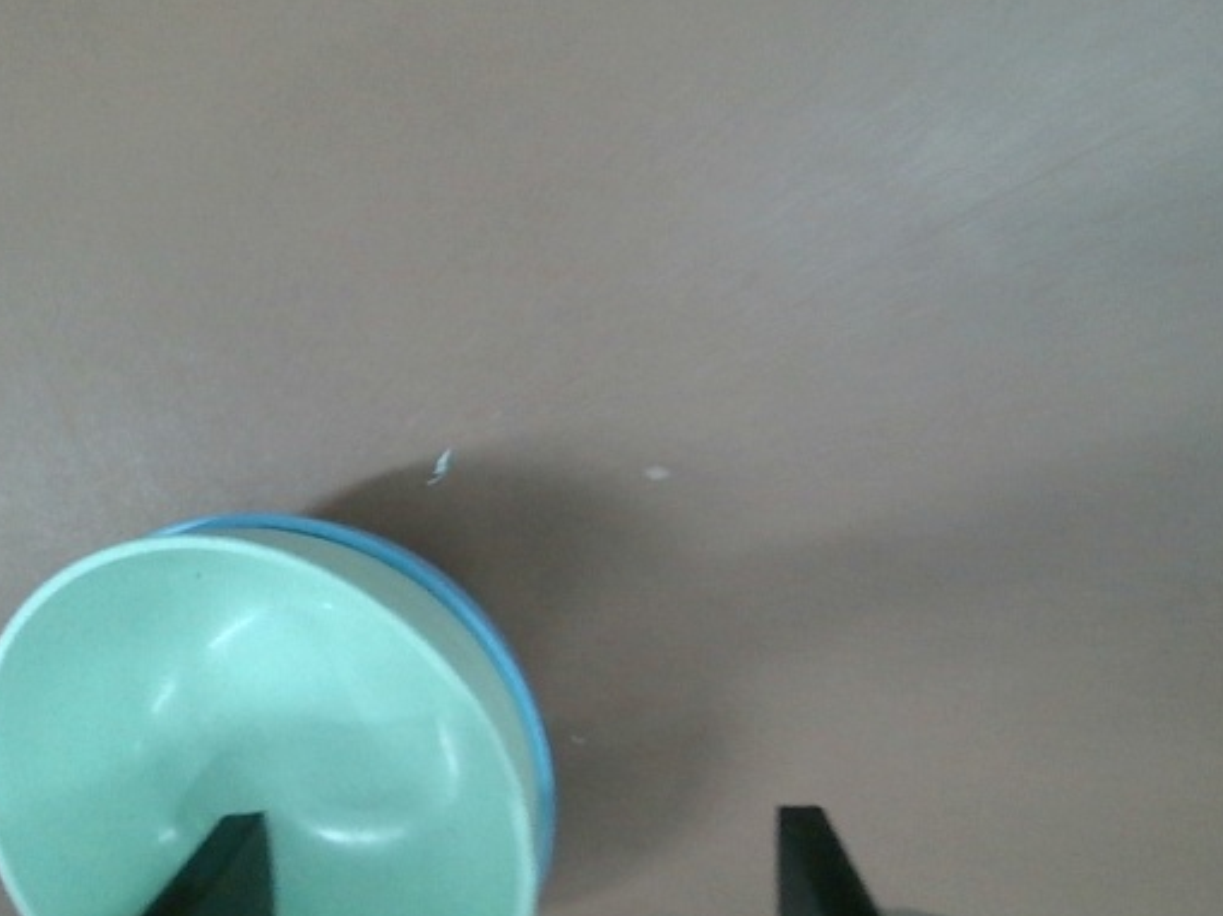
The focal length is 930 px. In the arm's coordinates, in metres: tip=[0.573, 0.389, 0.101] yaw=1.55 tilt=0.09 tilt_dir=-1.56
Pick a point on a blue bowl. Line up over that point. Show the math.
Blue bowl: at (498, 647)
Going straight down, the gripper lands at: (579, 661)
Error right in the image ≈ -0.014 m
Error up in the image ≈ 0.018 m
Image right, in the arm's axes = (cos(yaw), sin(yaw)) = (cos(1.55), sin(1.55)) = (0.021, 1.000)
Image up, in the arm's axes = (-sin(yaw), cos(yaw)) = (-1.000, 0.021)
Move = error right × image right + error up × image up = -0.014 × (0.021, 1.000) + 0.018 × (-1.000, 0.021) = (-0.018, -0.014) m
Target = tip + move = (0.573, 0.389) + (-0.018, -0.014) = (0.555, 0.375) m
Distance to move = √((-0.018)² + (-0.014)²) = 0.023 m
Lined up already (within 0.02 m)? 0.023 ≥ 0.02, so no
